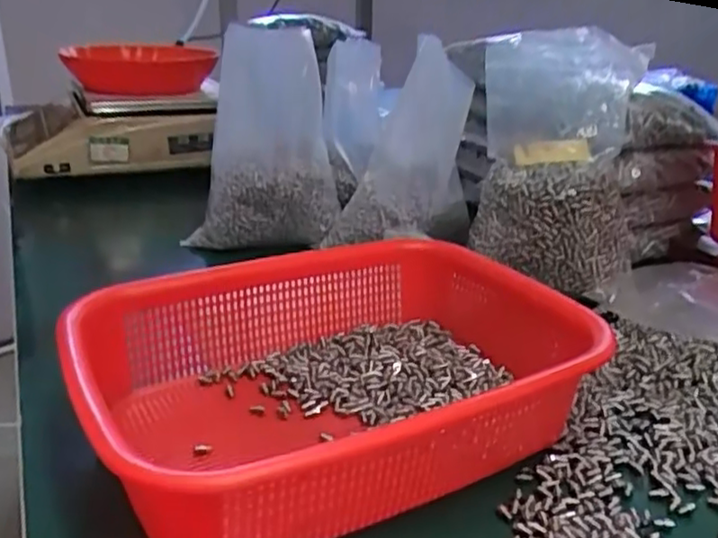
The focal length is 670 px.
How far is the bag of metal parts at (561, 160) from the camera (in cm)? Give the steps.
Edges: (596, 27), (566, 294)
Real span ≈ 23.4 cm
Span in the image = √((596 - 566)² + (294 - 27)²) = 269 px
Distance = focal length · real span / span in the image = 670 · 23.4 / 269 = 58.3 cm
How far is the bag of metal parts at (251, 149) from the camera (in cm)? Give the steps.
Edges: (256, 27), (256, 246)
Real span ≈ 22.1 cm
Span in the image = 246 - 27 = 219 px
Distance = focal length · real span / span in the image = 670 · 22.1 / 219 = 67.6 cm
